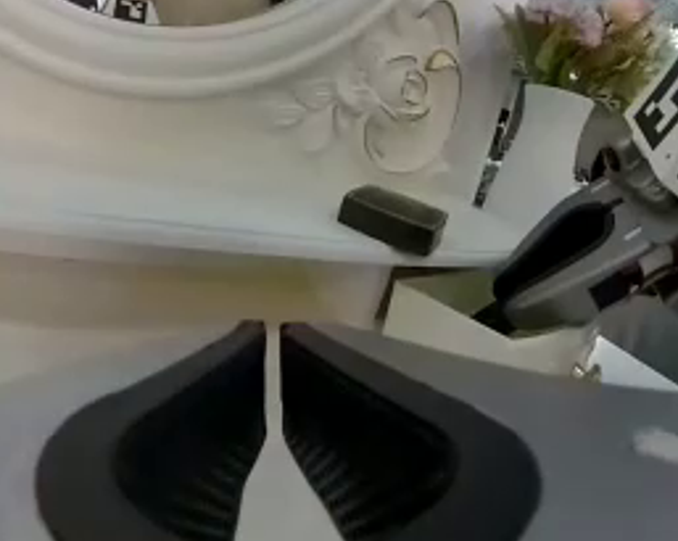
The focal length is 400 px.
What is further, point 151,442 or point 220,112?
point 220,112

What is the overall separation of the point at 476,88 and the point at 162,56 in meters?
0.333

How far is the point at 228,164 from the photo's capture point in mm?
298

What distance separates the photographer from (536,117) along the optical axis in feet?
1.290

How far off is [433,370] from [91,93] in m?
0.263

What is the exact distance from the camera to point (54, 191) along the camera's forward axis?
0.175 metres

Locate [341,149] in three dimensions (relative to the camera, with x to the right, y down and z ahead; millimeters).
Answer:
(4, -106, 344)

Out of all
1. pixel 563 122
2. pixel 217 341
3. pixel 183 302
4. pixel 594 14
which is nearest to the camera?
pixel 217 341

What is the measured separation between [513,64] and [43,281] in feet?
1.631

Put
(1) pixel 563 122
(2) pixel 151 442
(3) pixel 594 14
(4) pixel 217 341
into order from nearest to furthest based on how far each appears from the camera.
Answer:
1. (2) pixel 151 442
2. (4) pixel 217 341
3. (3) pixel 594 14
4. (1) pixel 563 122

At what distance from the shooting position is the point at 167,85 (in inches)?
9.19

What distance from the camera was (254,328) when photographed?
108 millimetres

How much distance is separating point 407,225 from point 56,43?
0.254 meters

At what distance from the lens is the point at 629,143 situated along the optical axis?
0.218 meters

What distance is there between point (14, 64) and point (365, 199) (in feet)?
0.832

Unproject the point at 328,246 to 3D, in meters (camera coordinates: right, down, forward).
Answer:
(-0.006, -0.013, 0.237)

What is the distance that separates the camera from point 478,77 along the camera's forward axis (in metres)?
0.396

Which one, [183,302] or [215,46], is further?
[183,302]

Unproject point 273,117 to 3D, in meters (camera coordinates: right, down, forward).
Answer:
(-0.051, -0.120, 0.298)

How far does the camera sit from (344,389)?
0.294 feet

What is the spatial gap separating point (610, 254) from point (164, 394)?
0.239 metres

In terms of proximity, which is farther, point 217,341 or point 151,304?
point 151,304

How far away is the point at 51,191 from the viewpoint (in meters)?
0.174
